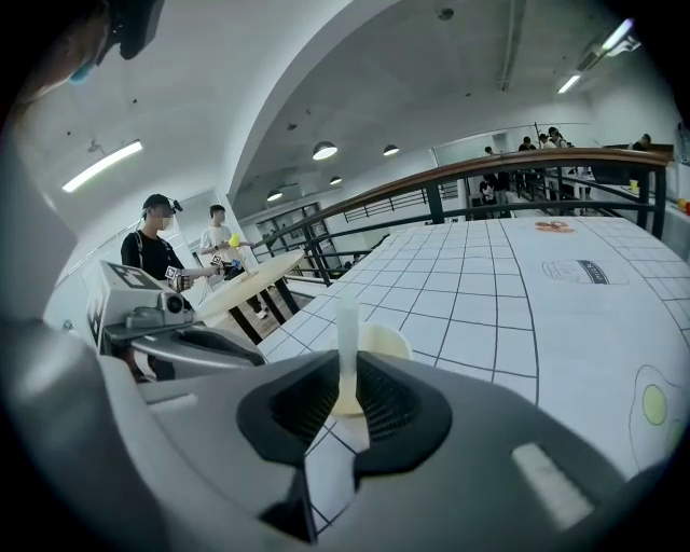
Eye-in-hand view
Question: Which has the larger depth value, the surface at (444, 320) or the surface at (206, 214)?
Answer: The surface at (206, 214).

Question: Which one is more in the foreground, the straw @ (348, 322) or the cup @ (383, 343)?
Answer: The straw.

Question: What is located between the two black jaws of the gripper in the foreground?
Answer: A pale, translucent upright stick

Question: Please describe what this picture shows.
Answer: A fisheye view shows a gripper with black jaws at a pale upright stick and a pale round container on a grid-patterned surface, with people and railings in a large indoor room behind.

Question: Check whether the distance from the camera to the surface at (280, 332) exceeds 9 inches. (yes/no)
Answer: Yes.

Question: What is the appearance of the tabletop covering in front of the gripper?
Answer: It is white with a dark grid pattern and some printed illustrations.

